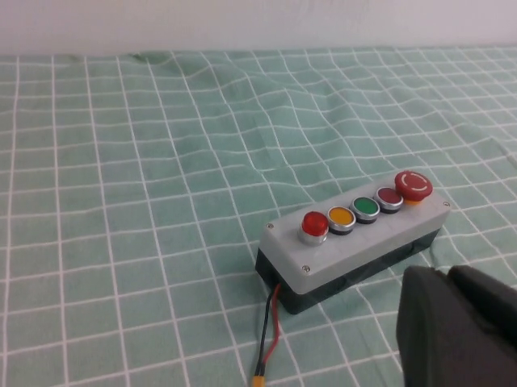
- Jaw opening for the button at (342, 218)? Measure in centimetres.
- 2.6 cm
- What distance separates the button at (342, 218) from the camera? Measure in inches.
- 18.6 in
